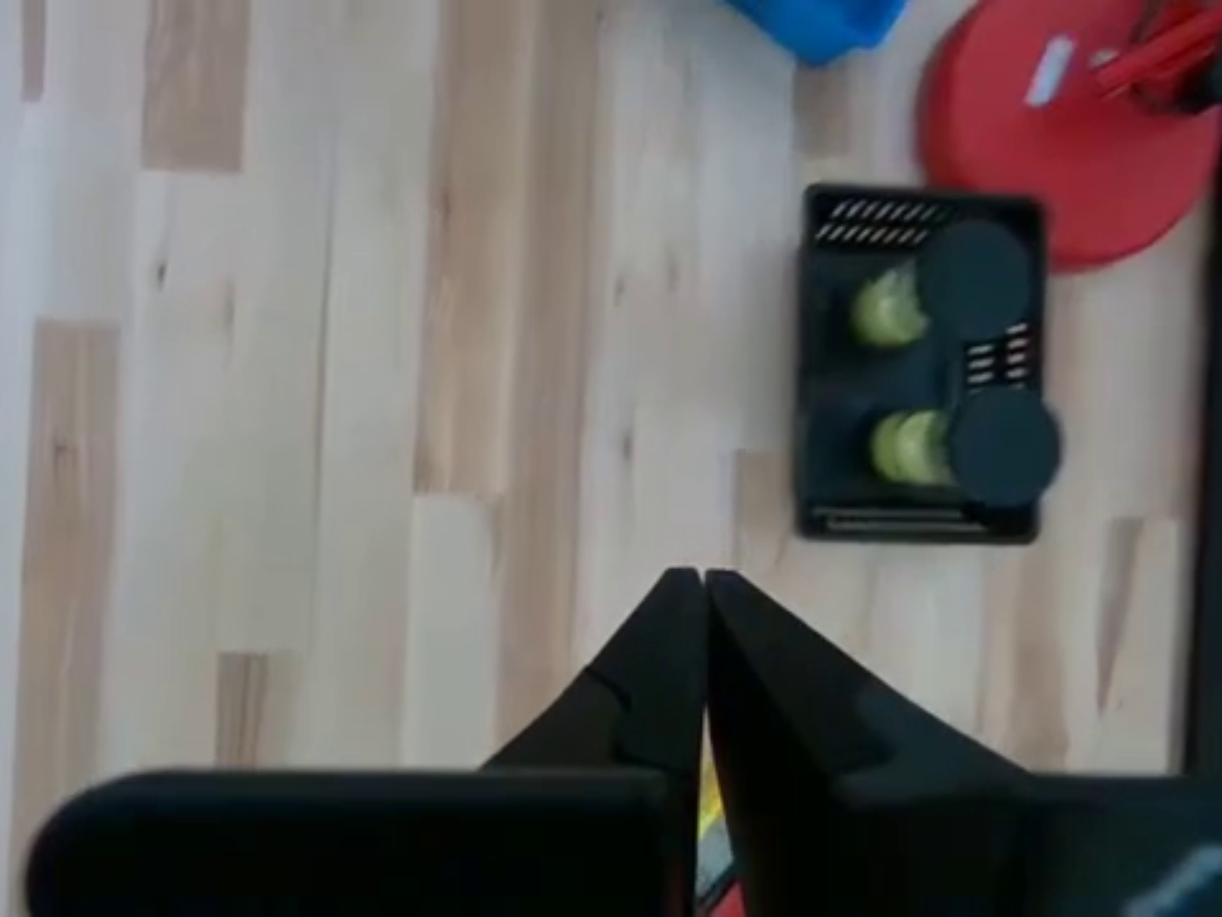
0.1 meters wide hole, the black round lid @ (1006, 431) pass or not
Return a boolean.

true

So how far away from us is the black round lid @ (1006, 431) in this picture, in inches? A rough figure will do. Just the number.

12

